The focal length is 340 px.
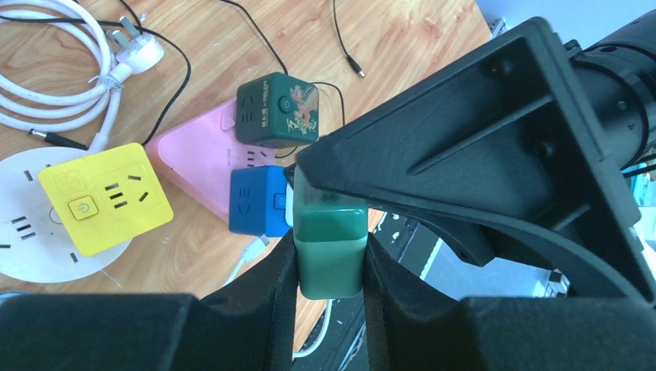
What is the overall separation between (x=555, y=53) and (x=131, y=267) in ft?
1.091

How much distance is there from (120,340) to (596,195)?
0.124 metres

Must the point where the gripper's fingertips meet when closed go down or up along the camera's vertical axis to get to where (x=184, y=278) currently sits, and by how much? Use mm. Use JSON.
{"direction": "down", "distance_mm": 68}

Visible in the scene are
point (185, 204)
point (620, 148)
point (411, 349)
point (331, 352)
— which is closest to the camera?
point (411, 349)

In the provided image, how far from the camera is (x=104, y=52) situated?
27.0 cm

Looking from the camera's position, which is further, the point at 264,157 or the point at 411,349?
the point at 264,157

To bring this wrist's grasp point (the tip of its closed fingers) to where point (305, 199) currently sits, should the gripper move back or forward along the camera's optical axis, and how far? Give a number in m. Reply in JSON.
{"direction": "back", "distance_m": 0.038}

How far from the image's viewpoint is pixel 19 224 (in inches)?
9.07

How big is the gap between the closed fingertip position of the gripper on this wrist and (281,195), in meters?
0.134

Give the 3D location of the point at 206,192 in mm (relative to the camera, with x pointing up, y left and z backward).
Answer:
(-3, 112, -293)

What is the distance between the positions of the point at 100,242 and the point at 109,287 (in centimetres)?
10.1

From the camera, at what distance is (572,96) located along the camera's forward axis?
99 millimetres

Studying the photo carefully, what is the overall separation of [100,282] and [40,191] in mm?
90

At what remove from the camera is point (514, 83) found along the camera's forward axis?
10.6 centimetres

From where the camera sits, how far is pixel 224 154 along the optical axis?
1.003 feet

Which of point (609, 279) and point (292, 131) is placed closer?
point (609, 279)

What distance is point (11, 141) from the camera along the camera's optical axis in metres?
0.250

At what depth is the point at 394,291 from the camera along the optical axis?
7.6 cm

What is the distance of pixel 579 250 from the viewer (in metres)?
0.103

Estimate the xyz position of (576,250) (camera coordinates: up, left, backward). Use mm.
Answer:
(-19, -76, -103)

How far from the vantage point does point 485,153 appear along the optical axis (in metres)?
0.110

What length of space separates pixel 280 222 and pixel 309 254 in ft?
0.538

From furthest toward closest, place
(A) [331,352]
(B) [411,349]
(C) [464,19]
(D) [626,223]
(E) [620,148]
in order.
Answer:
(C) [464,19] → (A) [331,352] → (E) [620,148] → (D) [626,223] → (B) [411,349]

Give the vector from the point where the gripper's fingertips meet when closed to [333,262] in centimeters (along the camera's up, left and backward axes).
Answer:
(-0.7, 0.0, 3.2)

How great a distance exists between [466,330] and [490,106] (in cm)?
9.6

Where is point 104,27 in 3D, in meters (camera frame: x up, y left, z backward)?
(0.140, 0.199, -0.286)

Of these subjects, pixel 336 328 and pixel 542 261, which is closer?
pixel 542 261
